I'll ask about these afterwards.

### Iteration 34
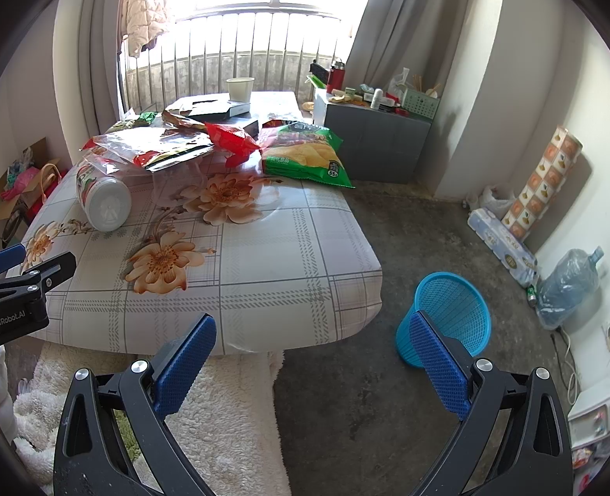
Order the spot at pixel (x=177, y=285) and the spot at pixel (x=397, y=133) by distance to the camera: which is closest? spot at pixel (x=177, y=285)
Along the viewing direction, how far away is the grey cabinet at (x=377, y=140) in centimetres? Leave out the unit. 107

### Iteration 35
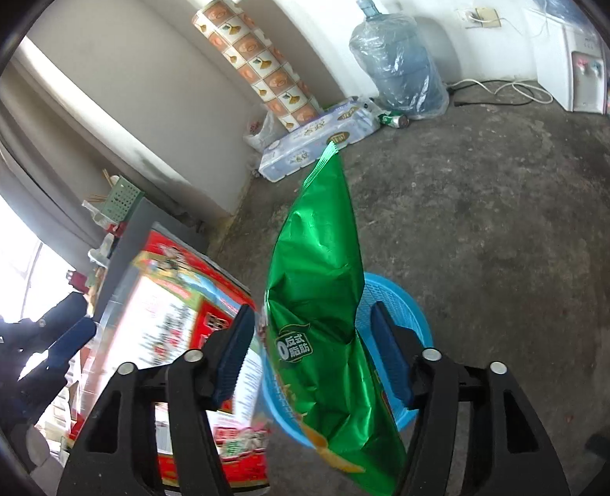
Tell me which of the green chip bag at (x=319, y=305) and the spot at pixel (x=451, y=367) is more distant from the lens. green chip bag at (x=319, y=305)
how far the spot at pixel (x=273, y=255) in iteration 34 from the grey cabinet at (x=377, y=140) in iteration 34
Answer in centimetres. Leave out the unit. 107

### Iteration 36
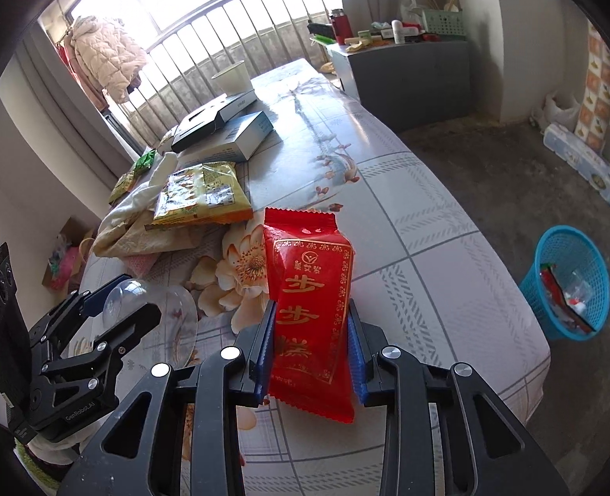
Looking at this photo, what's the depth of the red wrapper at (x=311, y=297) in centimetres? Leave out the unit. 11
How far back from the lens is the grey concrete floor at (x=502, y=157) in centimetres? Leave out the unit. 65
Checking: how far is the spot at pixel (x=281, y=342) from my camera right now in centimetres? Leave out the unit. 11

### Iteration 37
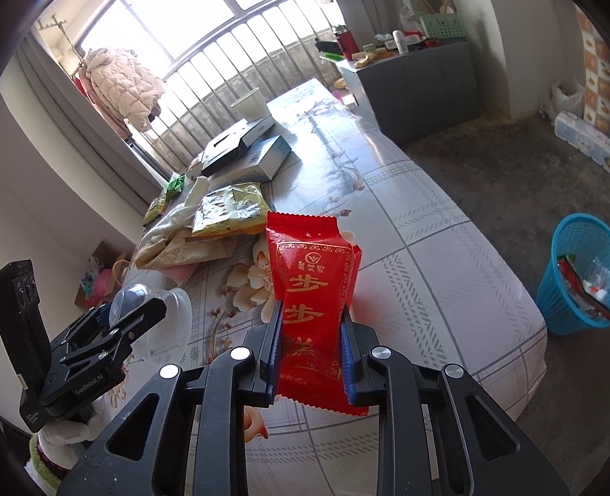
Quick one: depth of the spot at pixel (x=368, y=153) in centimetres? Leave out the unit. 24
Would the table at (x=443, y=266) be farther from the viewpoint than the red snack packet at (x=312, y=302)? yep
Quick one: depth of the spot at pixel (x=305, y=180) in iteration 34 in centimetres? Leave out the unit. 31
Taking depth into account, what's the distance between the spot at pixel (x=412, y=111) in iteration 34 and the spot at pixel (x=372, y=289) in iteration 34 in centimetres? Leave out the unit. 119
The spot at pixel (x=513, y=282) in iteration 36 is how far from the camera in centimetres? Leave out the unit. 10
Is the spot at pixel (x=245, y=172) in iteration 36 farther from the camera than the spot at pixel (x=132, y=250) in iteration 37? nope
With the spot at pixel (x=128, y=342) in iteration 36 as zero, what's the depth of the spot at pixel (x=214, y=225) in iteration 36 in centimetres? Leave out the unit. 11
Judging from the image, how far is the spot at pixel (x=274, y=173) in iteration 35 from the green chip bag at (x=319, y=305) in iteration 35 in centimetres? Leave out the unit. 96
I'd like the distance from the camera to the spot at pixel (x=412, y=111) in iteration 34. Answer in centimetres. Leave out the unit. 100
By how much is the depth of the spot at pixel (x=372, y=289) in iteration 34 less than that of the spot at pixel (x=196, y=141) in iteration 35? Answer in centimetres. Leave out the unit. 69
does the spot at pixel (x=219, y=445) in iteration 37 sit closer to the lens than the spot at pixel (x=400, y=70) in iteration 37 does yep
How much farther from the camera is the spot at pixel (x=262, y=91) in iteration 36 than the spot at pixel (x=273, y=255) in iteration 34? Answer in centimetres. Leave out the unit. 21
